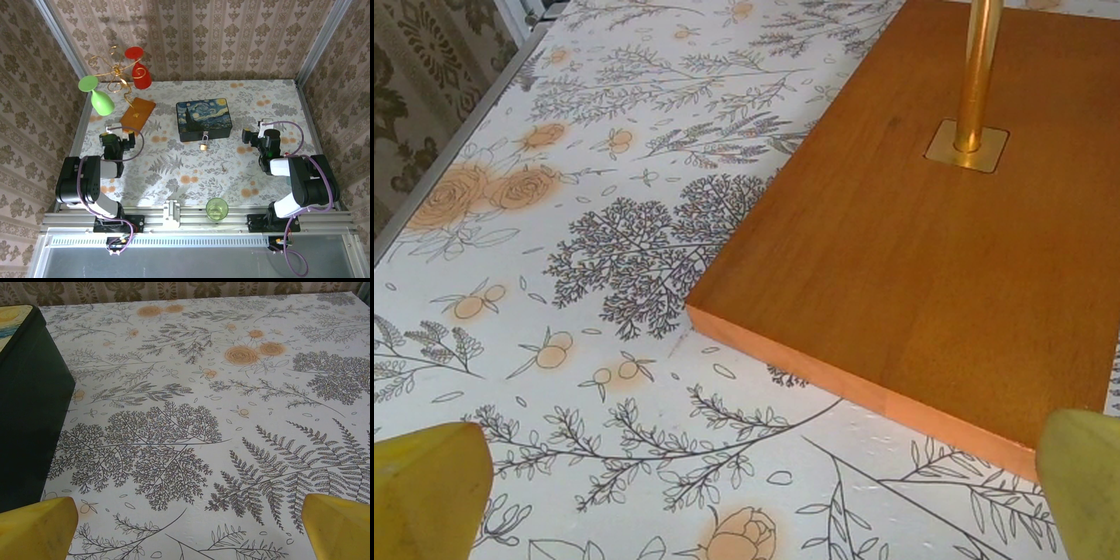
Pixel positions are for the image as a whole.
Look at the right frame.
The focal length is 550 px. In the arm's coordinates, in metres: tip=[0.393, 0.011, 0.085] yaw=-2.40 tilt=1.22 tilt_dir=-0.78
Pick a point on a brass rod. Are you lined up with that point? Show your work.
Brass rod: pixel (982, 18)
Going straight down, the gripper lands at: (797, 555)
Gap right in the image ≈ 0.072 m
Gap up in the image ≈ 0.126 m
Image right, in the arm's axes = (cos(yaw), sin(yaw)) = (cos(-2.40), sin(-2.40)) = (-0.737, -0.675)
Image up, in the arm's axes = (-sin(yaw), cos(yaw)) = (0.675, -0.737)
Move = gap right · image right + gap up · image up = 0.072 · (-0.737, -0.675) + 0.126 · (0.675, -0.737) = (0.032, -0.141) m
New position = tip + move = (0.393, 0.011) + (0.032, -0.141) = (0.425, -0.130) m
Distance to move = √(0.032² + (-0.141)²) = 0.145 m
Lined up (within 0.02 m)? 0.145 ≥ 0.02, so no
